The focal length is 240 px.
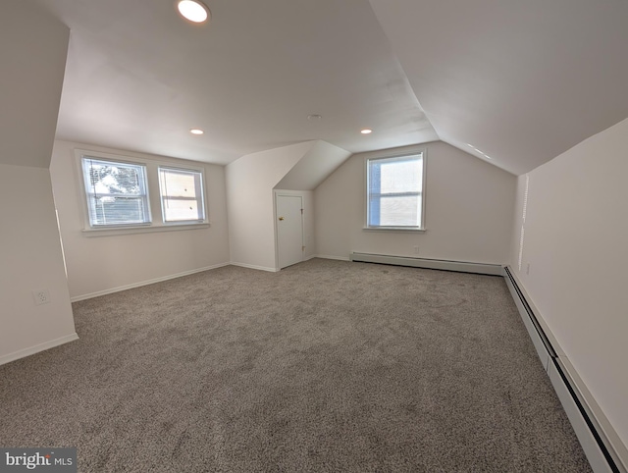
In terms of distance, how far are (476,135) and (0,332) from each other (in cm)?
474

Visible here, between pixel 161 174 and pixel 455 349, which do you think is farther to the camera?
pixel 161 174

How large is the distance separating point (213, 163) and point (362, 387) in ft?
15.4

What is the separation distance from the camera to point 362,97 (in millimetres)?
2287

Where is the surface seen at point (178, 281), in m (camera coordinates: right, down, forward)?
(-2.35, 0.77, 4.14)

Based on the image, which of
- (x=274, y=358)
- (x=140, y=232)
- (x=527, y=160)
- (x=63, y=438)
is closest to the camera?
(x=63, y=438)

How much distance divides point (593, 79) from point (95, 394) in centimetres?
311

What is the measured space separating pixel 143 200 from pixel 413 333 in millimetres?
4344

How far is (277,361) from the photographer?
1.90 metres

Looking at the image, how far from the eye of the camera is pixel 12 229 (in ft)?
6.52

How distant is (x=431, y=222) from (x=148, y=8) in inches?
173

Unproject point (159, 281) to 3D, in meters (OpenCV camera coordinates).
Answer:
(-2.67, 0.77, 4.13)

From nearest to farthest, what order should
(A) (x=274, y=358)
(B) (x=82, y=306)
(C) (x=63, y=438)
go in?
(C) (x=63, y=438), (A) (x=274, y=358), (B) (x=82, y=306)

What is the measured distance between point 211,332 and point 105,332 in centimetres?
108

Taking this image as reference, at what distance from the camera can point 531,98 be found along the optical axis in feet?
4.43

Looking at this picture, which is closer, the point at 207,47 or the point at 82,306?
the point at 207,47

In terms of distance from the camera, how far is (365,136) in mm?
3666

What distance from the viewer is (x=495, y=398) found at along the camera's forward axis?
1.47 meters

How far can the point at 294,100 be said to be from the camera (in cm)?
232

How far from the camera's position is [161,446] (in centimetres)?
123

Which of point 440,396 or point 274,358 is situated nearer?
point 440,396

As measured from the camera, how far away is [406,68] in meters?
1.72

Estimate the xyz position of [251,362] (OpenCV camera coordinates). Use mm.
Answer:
(-494, 1000, 1897)
